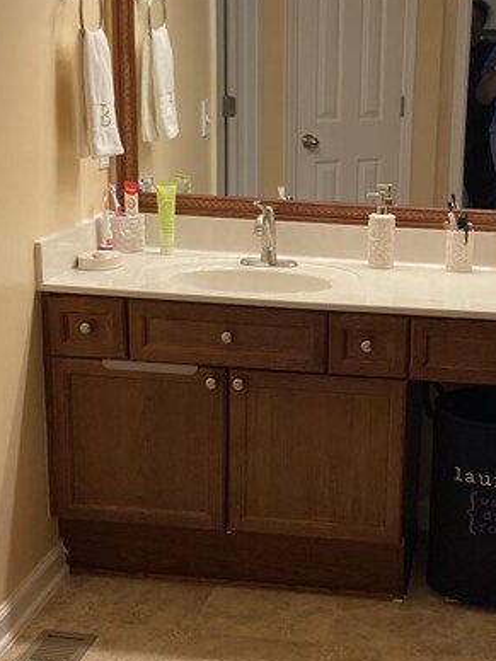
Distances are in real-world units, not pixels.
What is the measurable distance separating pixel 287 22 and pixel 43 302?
102 centimetres

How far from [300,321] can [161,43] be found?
3.24ft

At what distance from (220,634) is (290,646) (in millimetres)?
181

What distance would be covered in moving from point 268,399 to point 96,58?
99cm

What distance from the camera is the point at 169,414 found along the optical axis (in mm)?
3018

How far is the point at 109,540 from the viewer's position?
3.19m

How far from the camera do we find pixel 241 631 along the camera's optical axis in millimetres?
2916

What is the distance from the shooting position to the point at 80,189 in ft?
10.6

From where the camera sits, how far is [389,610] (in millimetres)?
3014

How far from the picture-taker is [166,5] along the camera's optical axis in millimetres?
3335

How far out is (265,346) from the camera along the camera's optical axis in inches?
115

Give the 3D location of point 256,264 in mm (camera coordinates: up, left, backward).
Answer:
(181, -25, -3285)

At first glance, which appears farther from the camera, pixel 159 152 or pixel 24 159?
pixel 159 152

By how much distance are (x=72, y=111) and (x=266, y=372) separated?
2.83 feet

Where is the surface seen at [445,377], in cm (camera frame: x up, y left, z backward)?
(-11, -48, -284)

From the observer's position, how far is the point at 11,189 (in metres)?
2.79

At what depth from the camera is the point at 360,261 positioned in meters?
3.32

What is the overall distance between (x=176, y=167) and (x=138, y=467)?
2.95 feet

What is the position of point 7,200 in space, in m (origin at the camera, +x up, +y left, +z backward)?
(0.30, 0.55, -2.77)
